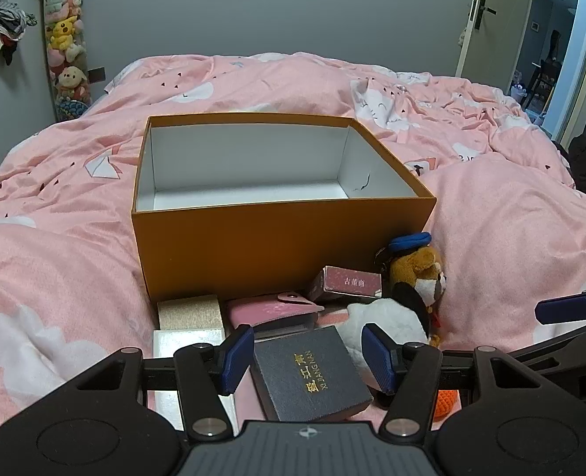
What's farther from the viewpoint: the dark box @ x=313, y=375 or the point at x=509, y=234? The point at x=509, y=234.
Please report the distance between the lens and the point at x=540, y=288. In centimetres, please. Roughly 24.3 centimetres from the viewpoint.
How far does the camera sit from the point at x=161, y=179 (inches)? The point at x=161, y=179 sits about 17.3 inches away.
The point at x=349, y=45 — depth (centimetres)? The depth is 185.2 centimetres.
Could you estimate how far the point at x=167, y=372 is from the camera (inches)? The point at x=167, y=372 sits about 3.5 inches away.
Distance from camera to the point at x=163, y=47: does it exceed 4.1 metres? No.
